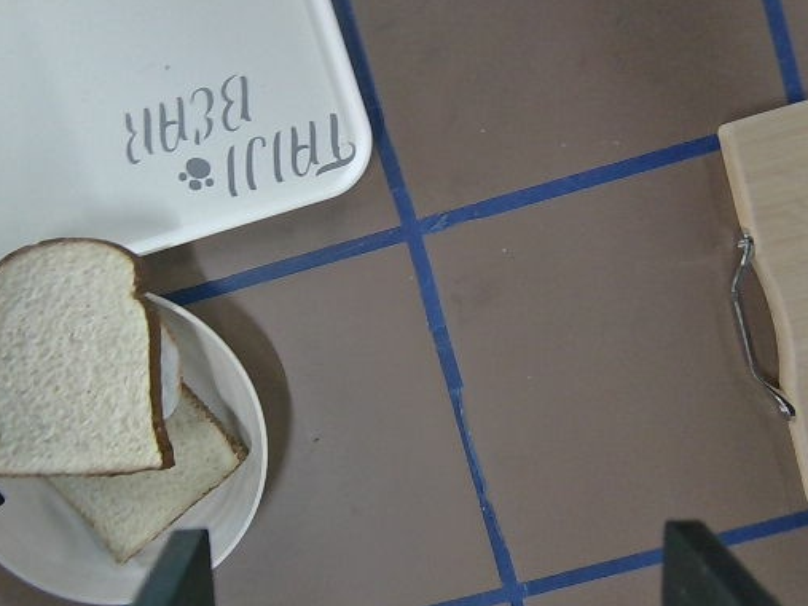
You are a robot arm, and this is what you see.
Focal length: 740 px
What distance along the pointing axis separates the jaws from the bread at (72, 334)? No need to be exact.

256 millimetres.

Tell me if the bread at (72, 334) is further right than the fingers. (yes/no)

No.

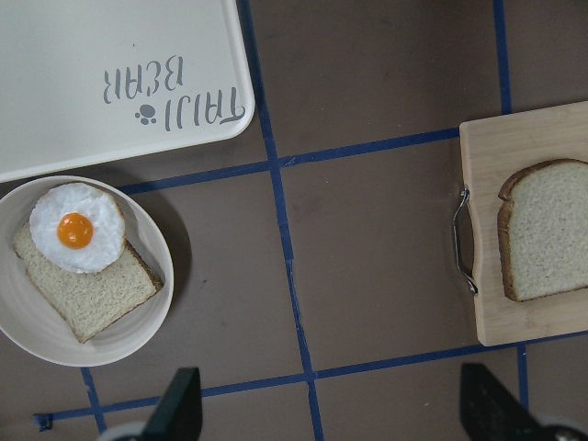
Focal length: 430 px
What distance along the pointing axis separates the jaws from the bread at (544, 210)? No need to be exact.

263 millimetres.

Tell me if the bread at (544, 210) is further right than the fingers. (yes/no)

Yes.

